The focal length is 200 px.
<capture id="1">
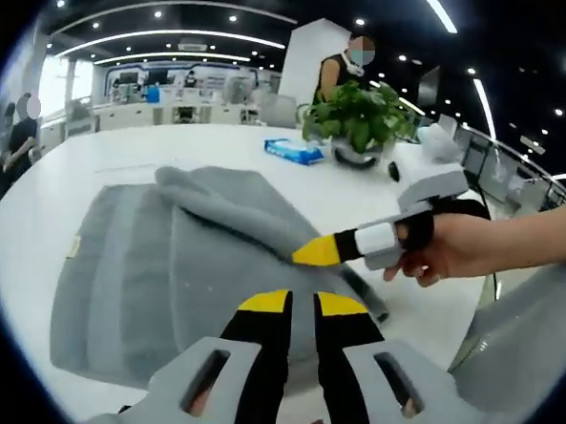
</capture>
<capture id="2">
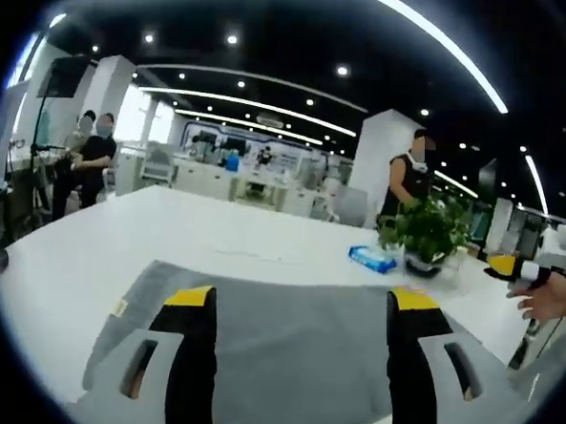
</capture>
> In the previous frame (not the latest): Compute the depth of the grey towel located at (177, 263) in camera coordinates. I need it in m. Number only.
0.180
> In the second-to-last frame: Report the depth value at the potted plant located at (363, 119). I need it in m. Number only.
0.508
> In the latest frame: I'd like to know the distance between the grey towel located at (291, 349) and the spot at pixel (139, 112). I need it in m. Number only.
6.194
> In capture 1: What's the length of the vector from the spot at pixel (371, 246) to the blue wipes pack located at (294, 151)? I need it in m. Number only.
0.468
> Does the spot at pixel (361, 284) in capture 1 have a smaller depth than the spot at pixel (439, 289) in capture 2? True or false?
True
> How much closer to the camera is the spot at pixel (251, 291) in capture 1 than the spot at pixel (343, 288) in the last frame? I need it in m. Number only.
0.288
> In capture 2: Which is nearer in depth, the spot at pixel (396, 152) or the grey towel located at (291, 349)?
grey towel located at (291, 349)
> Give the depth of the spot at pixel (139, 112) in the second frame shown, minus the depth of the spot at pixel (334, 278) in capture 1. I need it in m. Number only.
3.810
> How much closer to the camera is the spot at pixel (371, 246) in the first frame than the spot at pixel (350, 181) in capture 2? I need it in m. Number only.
3.985
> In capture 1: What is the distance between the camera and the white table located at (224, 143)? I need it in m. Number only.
0.621
